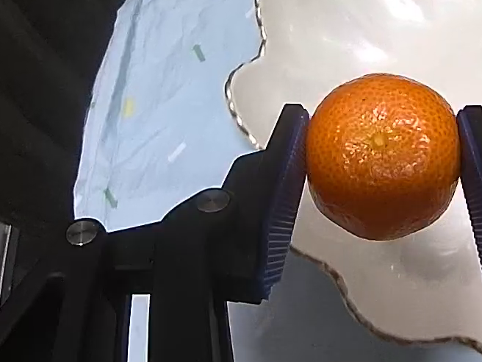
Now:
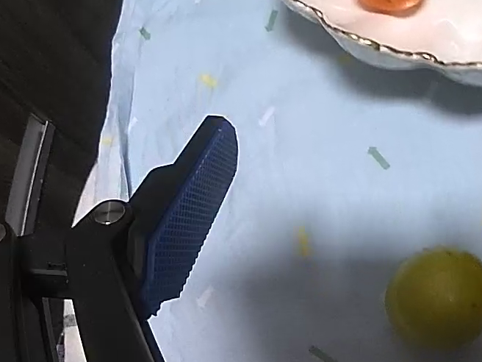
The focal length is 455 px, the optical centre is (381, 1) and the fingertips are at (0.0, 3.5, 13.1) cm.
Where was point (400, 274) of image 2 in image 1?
out of view
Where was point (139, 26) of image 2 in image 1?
[103, 185]
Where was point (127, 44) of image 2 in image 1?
[92, 202]
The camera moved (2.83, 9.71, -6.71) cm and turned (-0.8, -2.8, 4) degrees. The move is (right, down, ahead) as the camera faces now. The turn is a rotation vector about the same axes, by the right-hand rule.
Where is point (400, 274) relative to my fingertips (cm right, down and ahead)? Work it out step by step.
Same point in image 1: out of view, so can't triangulate
Depth ≈ 16.2 cm
Right of the camera ≈ 0.8 cm
Down from the camera ≈ 11.2 cm
From the fingertips = (right, down, depth) − fingertips = (0.8, 11.2, 16.2) − (0.0, 3.5, 13.1) = (0.8, 7.7, 3.1) cm
Between the fingers? no
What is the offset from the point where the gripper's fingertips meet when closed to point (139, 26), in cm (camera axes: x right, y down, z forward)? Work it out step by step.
Same point in image 1: (103, 185)
Lens distortion: too large to triangulate
Depth ≈ 29.6 cm
Right of the camera ≈ -17.5 cm
Down from the camera ≈ 1.8 cm
From the fingertips = (right, down, depth) − fingertips = (-17.5, 1.8, 29.6) − (0.0, 3.5, 13.1) = (-17.5, -1.7, 16.5) cm
Between the fingers? no
